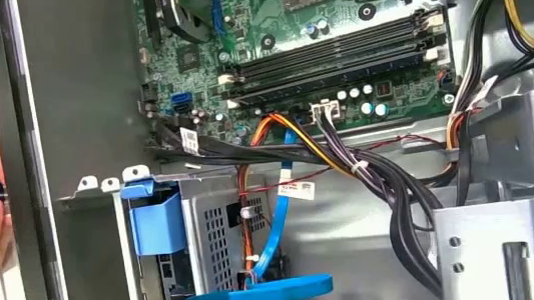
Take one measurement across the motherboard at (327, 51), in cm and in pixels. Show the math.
Actual size ≈ 25.0 cm
Endpoints: (139, 51), (449, 51)
Size in the image = 449 - 139 = 310 px
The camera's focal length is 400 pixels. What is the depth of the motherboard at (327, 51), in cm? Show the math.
Depth = focal length · actual size / size in the image = 400 · 25.0 / 310 = 32.3 cm
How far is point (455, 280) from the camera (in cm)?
15.0
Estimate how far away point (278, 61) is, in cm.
31.1
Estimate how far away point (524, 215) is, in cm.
13.9
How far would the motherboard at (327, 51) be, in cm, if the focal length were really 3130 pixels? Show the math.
Depth = focal length · actual size / size in the image = 3130 · 25.0 / 310 = 252.4 cm
